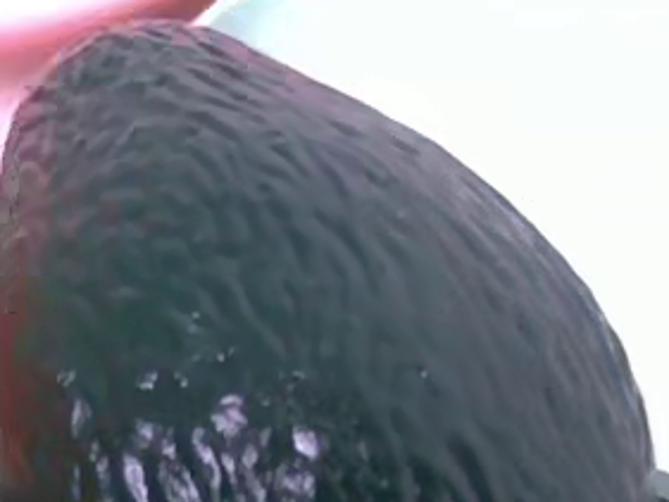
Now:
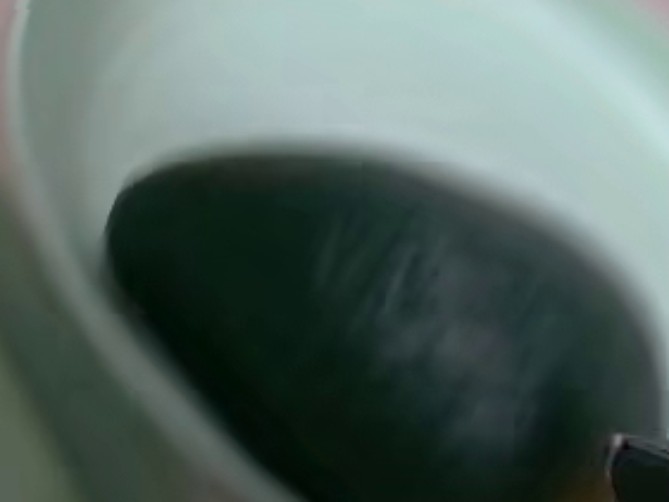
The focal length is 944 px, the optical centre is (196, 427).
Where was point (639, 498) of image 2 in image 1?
on the gripper
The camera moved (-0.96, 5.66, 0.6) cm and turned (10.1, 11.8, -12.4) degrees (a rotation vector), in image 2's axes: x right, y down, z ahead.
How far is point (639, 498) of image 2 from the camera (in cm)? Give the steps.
In image 1: it moves with the camera, so can't triangulate
Estimated depth ≈ 9.6 cm
